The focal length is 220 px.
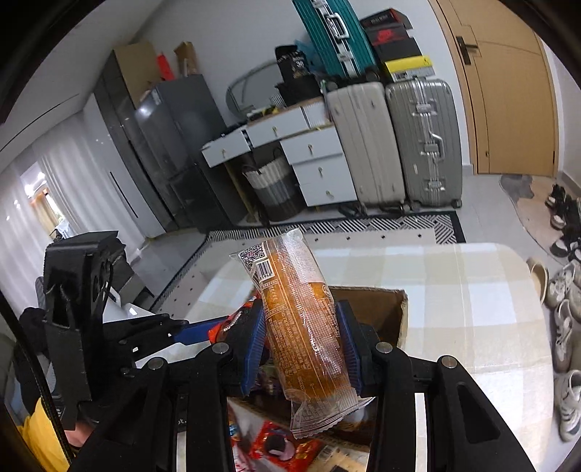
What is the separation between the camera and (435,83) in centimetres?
77.2

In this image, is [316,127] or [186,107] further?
[186,107]

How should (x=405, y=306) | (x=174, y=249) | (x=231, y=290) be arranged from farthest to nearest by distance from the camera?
(x=174, y=249) > (x=231, y=290) > (x=405, y=306)

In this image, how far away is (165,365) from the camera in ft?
0.22

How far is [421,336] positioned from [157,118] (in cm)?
237.1

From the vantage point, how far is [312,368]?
10.3 cm

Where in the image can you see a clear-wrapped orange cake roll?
[301,315]

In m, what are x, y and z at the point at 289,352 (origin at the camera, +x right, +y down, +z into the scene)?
(-0.005, 0.052, 0.107)

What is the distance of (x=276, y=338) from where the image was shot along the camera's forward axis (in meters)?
0.11

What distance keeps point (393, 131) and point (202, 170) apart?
5.127 feet

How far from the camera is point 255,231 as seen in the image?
1.88 m

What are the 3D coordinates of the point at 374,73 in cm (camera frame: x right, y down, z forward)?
(42.0, -100.5, 90.2)

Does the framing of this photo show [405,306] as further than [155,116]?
No

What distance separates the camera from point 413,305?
32.3 cm

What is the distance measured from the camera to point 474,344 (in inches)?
8.92

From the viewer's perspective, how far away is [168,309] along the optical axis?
1.50 metres

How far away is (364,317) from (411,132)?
123.1 centimetres

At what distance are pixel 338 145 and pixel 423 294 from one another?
1.21 m
